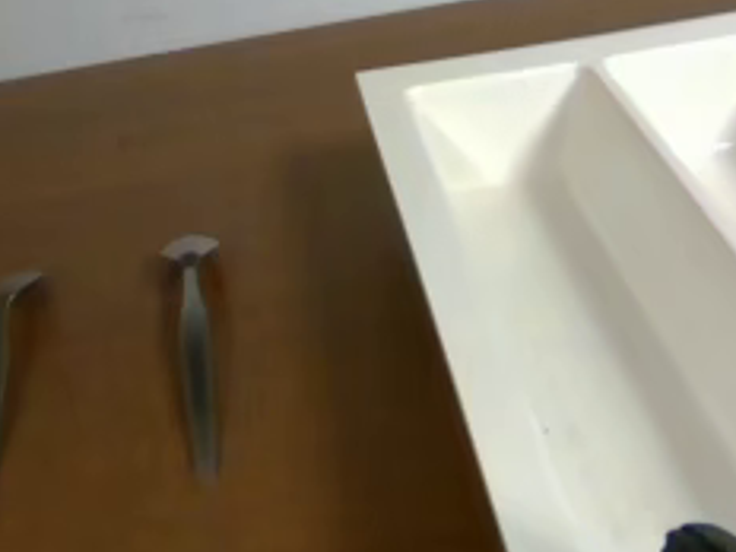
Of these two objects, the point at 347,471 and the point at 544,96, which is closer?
the point at 347,471

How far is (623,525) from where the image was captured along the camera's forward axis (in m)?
0.306

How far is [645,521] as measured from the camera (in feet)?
1.004

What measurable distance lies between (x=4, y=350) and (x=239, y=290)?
0.309 ft

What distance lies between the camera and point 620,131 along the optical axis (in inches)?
15.71

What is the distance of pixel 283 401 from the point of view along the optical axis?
0.352 metres

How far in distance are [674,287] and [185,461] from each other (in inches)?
6.63

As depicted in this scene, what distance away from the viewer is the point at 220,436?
34.0cm

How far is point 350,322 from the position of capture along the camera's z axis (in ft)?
1.257

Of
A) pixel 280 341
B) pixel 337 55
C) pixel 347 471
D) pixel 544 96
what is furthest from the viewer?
pixel 337 55

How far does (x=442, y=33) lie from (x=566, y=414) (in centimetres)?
29.9

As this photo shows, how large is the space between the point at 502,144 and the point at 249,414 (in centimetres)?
16.7

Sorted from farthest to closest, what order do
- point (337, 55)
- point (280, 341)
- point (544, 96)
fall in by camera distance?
point (337, 55), point (544, 96), point (280, 341)

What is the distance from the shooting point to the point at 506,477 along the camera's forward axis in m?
0.250

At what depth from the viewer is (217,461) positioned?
0.331 m

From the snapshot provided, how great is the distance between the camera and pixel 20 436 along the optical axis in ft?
1.130

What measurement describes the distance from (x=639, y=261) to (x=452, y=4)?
0.279m

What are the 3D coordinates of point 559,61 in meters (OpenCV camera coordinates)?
(0.075, -0.087, 0.434)

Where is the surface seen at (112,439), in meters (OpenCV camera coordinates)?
(-0.086, 0.055, 0.341)

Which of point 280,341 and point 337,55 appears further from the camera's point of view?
point 337,55

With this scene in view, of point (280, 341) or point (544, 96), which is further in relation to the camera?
point (544, 96)

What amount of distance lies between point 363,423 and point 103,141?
24.6cm

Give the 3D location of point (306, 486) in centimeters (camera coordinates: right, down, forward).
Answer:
(-2.0, 6.4, 32.1)
